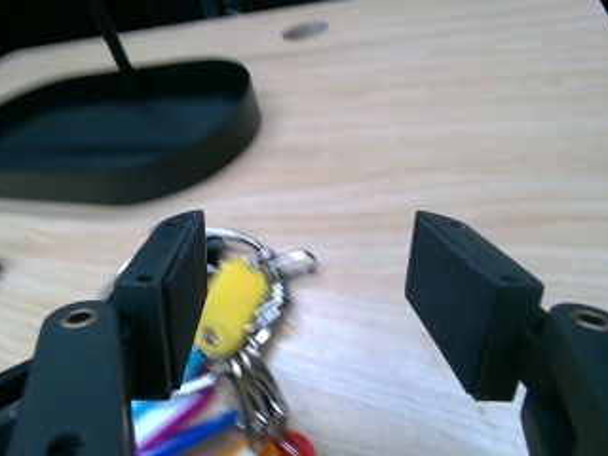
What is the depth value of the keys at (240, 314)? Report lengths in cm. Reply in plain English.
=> Depth: 15.9 cm.
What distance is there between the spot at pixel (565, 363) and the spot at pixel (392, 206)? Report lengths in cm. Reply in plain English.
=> My estimate is 15.5 cm.
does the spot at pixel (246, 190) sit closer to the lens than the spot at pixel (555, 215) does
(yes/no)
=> No
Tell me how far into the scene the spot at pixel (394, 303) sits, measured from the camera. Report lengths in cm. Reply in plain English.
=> Close to 17.1 cm.
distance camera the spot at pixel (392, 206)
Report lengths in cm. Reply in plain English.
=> Roughly 21.3 cm from the viewpoint.
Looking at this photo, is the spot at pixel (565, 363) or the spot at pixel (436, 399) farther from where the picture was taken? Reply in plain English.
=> The spot at pixel (436, 399), it's more distant.
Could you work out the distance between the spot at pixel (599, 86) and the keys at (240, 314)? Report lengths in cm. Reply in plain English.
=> approx 25.0 cm
